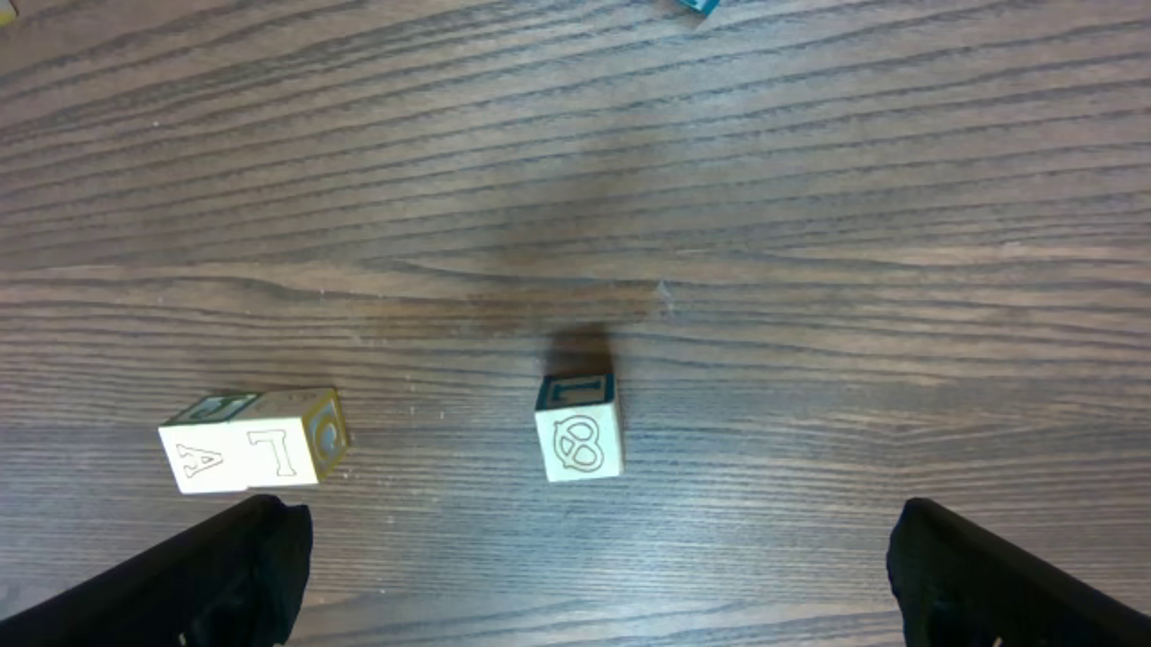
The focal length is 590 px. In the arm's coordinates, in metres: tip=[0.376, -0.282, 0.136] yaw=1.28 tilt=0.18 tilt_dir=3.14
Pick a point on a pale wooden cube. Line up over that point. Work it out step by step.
Pale wooden cube: pixel (578, 403)
Where the gripper would land: (593, 309)
Gap right in the image ≈ -0.004 m
Gap up in the image ≈ -0.028 m
Image right, in the arm's axes = (cos(yaw), sin(yaw)) = (cos(1.28), sin(1.28)) = (0.287, 0.958)
Image up, in the arm's axes = (-sin(yaw), cos(yaw)) = (-0.958, 0.287)
Move = gap right * image right + gap up * image up = -0.004 * (0.287, 0.958) + (-0.028) * (-0.958, 0.287) = (0.026, -0.012) m
New position = tip + move = (0.376, -0.282) + (0.026, -0.012) = (0.402, -0.294) m
Length of the move = sqrt(0.026^2 + (-0.012)^2) = 0.029 m
Lined up already (within 0.02 m)? 0.029 >= 0.02, so no
